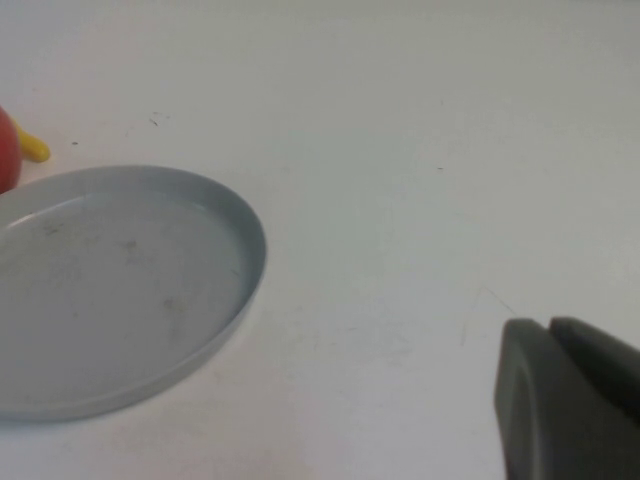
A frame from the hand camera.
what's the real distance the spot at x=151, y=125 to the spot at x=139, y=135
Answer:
Looks like 1.7 centimetres.
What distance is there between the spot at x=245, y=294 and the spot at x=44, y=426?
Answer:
roughly 11.5 centimetres
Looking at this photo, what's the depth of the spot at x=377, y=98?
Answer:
Roughly 52.1 centimetres from the viewpoint.
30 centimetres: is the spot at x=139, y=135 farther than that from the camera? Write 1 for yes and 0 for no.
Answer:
1
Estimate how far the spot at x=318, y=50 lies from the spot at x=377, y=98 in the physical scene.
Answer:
Straight line: 11.7 centimetres.
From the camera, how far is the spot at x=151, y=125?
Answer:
Its depth is about 48.4 centimetres.
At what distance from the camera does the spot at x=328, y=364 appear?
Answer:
Somewhere near 29.8 centimetres.
